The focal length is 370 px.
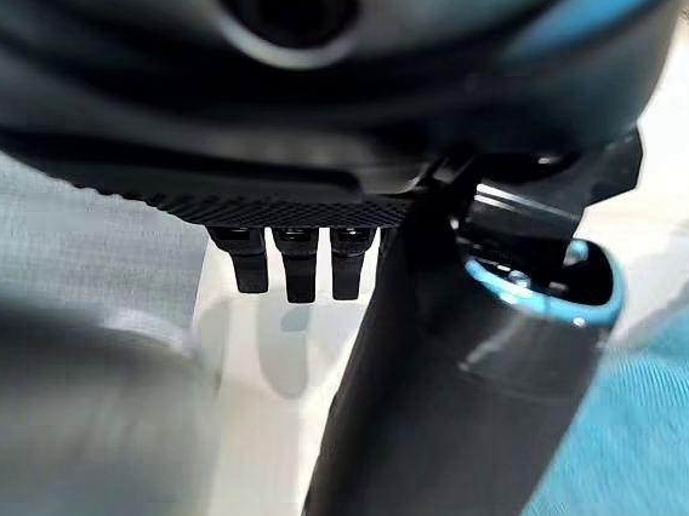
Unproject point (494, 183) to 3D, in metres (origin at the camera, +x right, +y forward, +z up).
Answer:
(0.023, 0.056, 0.012)

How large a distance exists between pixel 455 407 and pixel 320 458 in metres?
0.040

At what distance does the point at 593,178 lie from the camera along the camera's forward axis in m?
0.059

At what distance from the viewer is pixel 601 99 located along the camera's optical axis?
5.2 centimetres

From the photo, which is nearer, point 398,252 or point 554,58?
point 554,58

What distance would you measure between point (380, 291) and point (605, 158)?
0.143 feet

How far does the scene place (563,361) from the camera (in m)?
0.053

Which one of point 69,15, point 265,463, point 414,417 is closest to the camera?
point 69,15

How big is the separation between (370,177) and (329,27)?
2.4 cm

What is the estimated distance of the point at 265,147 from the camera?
56 mm

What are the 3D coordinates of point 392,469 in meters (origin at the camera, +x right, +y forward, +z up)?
(0.009, 0.064, -0.037)

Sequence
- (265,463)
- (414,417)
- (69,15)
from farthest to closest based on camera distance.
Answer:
(265,463), (414,417), (69,15)

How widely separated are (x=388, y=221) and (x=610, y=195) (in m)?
0.041

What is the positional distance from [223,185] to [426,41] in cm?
3.8

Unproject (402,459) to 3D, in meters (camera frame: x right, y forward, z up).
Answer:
(0.010, 0.063, -0.035)

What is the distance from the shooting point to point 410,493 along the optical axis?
6.4 centimetres

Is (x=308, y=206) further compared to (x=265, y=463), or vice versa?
(x=265, y=463)

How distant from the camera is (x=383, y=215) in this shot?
7.9cm

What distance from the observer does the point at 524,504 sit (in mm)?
68

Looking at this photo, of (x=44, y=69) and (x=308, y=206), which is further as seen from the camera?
(x=308, y=206)

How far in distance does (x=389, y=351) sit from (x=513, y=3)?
0.167ft

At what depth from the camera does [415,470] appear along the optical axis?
62 mm

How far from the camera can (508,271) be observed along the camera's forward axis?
2.37 inches
